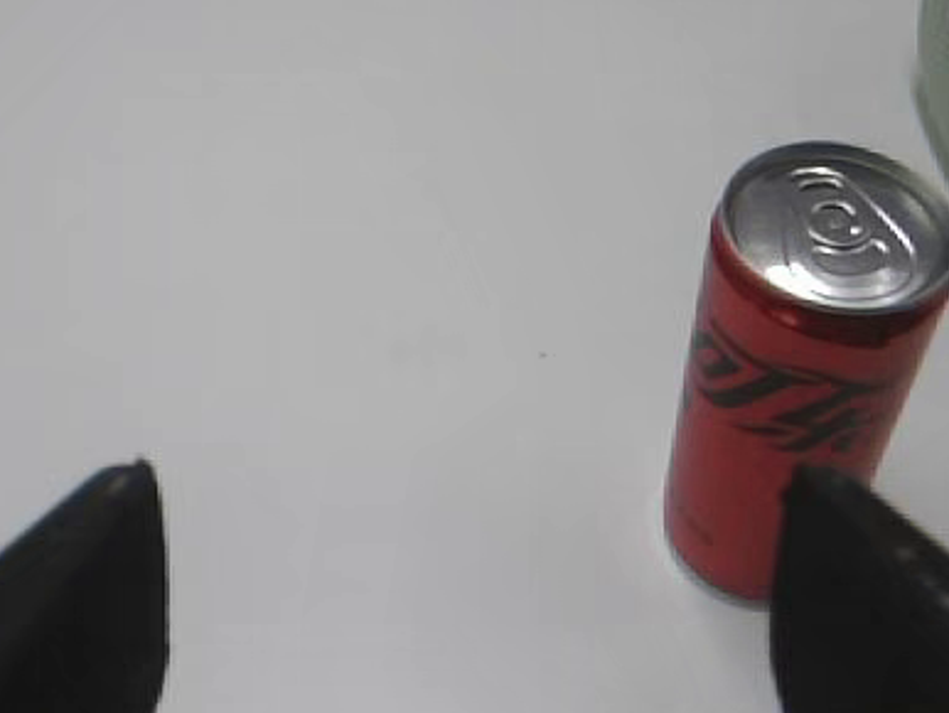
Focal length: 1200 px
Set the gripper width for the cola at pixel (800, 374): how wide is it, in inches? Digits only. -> 2.0
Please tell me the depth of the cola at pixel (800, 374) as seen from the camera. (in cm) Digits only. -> 27.8
